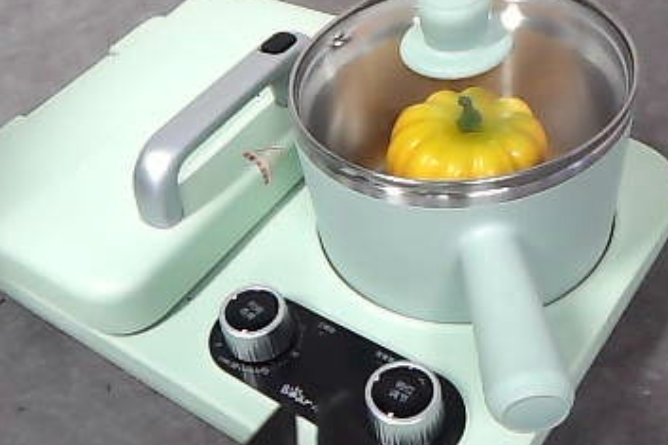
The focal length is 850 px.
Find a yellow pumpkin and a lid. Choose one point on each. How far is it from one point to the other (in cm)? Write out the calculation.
Yellow pumpkin: pixel (458, 135), depth ≈ 41.9 cm
Lid: pixel (534, 69), depth ≈ 42.2 cm
Offset in the image plane ≈ 5.0 cm
Depth offset = 42.2 - 41.9 = 0.3 cm
Total distance = sqrt(offset in the image plane^2 + depth offset^2) = sqrt(5.0^2 + 0.3^2) = 5.0 cm
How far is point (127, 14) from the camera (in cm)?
76.7
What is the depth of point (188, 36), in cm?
55.2
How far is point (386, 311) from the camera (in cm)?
41.7
